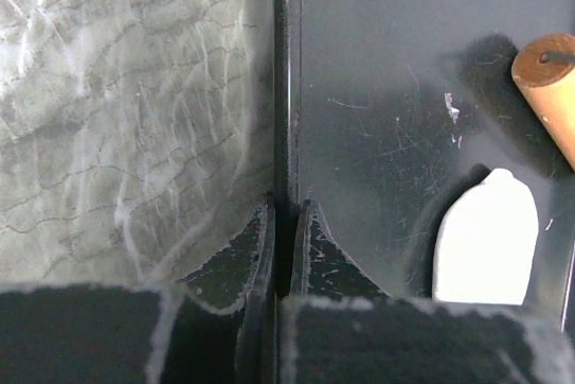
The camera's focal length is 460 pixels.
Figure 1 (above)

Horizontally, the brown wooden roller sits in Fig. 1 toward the right.
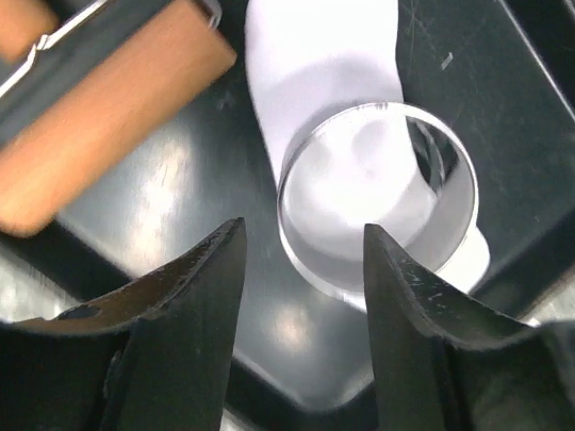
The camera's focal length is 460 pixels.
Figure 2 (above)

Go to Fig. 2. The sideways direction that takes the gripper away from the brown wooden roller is right.
